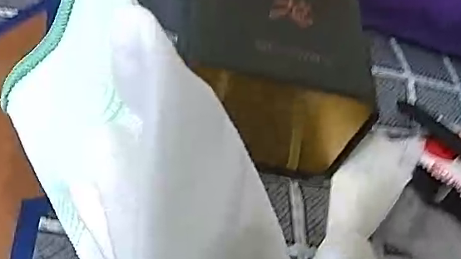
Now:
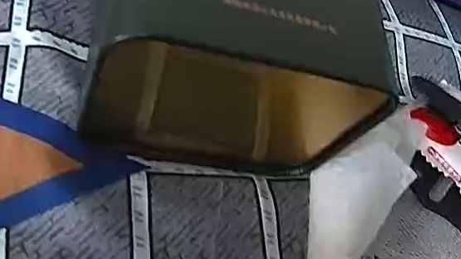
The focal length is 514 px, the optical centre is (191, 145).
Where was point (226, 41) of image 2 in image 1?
[257, 68]
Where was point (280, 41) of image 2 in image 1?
[293, 69]
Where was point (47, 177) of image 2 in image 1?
hidden
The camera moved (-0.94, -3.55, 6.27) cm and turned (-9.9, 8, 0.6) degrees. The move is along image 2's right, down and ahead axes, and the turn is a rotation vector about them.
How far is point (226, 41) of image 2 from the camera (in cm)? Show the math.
Match in image 1: (257, 68)
Lens distortion: small
Without the rotation = (257, 68) rotated by (9.9, -8, -0.6) degrees = (185, -26)
Shift in y = -26 - 41 = -67 px
Pixels from centre = -26 - 145 = -171 px
Depth = (focal length * move down - pixels from centre * move ahead) / shift = (514 * (-3.55) - (-171) * 6.27) / (-67) = (-1824.7 - (-1072.17)) / (-67) = -752.53 / (-67) = 11.2 cm
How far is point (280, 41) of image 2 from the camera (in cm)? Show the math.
Match in image 1: (293, 69)
Lens distortion: small
Without the rotation = (293, 69) rotated by (9.9, -8, -0.6) degrees = (221, -24)
Shift in y = -24 - 41 = -65 px
Pixels from centre = -24 - 145 = -169 px
Depth = (focal length * move down - pixels from centre * move ahead) / shift = (514 * (-3.55) - (-169) * 6.27) / (-65) = (-1824.7 - (-1059.63)) / (-65) = -765.07 / (-65) = 11.8 cm
